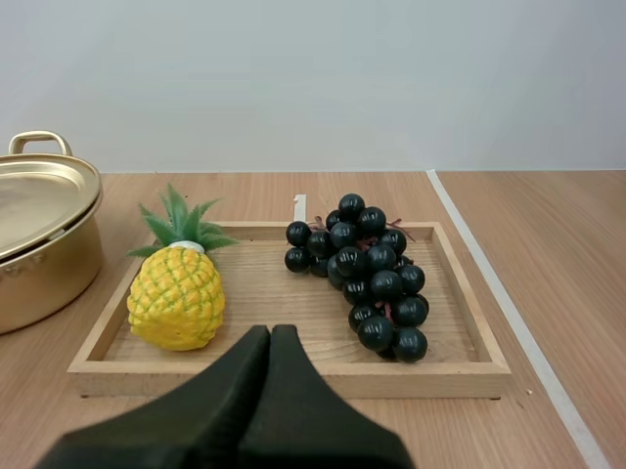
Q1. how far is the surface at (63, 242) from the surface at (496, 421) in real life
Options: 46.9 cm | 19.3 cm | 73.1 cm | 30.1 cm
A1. 30.1 cm

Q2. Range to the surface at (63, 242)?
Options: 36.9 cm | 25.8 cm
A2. 25.8 cm

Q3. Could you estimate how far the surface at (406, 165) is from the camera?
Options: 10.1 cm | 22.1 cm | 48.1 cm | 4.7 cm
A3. 48.1 cm

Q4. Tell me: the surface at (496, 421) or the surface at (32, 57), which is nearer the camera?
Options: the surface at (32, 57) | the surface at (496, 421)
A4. the surface at (496, 421)

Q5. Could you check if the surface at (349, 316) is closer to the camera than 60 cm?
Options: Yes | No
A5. Yes

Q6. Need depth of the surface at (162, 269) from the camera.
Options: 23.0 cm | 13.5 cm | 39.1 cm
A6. 23.0 cm

